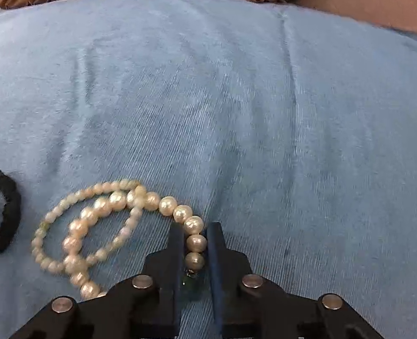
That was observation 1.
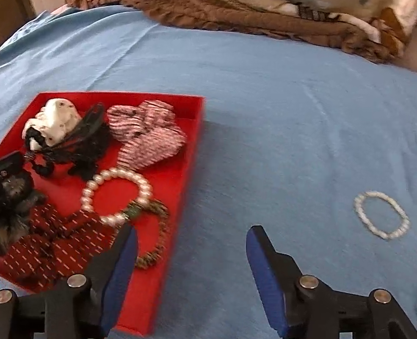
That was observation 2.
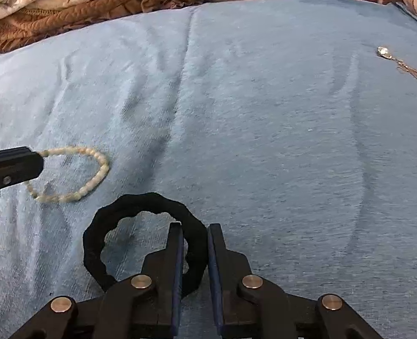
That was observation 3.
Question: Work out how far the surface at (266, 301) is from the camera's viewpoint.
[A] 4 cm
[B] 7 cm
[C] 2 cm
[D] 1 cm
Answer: [B]

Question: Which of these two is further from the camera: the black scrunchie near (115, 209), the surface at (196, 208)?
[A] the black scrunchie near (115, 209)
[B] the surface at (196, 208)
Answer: [B]

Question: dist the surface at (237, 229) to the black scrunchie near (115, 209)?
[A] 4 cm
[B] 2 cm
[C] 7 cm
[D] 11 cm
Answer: [C]

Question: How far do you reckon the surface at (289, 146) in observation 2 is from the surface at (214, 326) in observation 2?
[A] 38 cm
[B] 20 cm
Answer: [B]

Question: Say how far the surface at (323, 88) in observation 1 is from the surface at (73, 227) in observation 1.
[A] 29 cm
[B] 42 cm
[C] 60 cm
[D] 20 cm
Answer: [D]

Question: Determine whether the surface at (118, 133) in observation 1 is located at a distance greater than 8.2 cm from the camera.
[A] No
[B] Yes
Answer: [B]

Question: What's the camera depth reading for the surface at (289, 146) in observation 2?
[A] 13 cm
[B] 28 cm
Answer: [B]

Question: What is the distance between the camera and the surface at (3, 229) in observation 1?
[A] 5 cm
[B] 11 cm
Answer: [B]

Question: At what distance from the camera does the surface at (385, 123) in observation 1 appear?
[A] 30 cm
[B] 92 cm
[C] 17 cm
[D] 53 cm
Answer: [C]

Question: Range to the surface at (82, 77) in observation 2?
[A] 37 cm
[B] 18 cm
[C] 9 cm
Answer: [A]

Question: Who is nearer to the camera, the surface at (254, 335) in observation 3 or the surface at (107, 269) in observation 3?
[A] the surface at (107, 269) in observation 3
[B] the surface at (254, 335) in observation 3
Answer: [B]

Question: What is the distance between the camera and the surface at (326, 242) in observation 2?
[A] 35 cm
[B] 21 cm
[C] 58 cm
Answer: [B]

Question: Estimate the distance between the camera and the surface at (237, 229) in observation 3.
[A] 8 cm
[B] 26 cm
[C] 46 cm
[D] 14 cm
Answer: [D]

